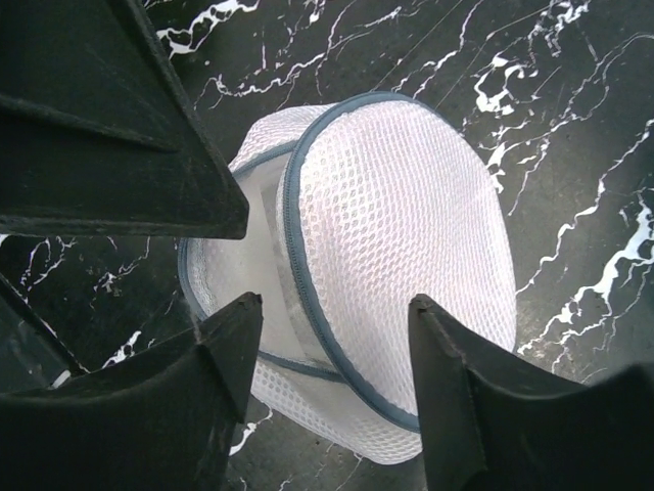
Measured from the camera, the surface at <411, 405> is 17.4 centimetres away.
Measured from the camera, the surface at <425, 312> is 11.8 centimetres away.
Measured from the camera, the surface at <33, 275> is 32.0 centimetres away.
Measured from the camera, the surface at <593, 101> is 27.6 centimetres away.
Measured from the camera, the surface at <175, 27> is 32.6 centimetres away.
